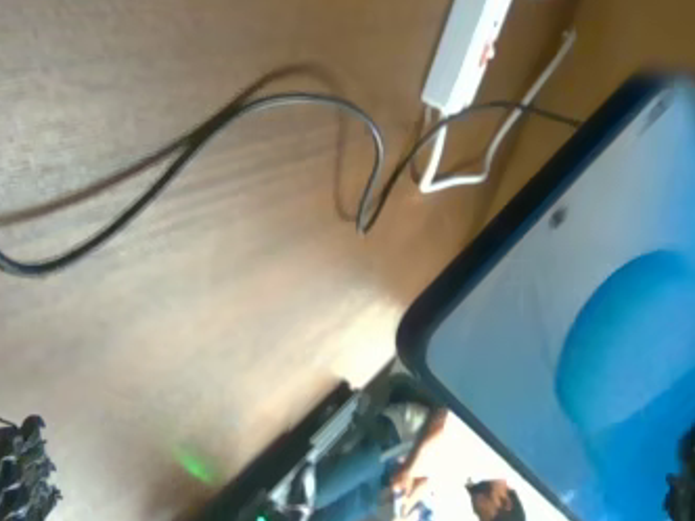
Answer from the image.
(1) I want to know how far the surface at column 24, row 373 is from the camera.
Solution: Close to 286 mm.
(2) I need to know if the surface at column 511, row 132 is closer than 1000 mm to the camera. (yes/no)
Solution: Yes
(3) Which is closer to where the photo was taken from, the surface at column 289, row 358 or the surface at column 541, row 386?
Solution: The surface at column 541, row 386.
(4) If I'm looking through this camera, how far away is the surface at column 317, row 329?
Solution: Somewhere near 576 mm.
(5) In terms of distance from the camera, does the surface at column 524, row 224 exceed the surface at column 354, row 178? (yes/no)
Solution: No
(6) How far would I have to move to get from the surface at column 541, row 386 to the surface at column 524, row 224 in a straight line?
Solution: Close to 38 mm.
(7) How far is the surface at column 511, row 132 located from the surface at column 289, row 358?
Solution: I get 442 mm.
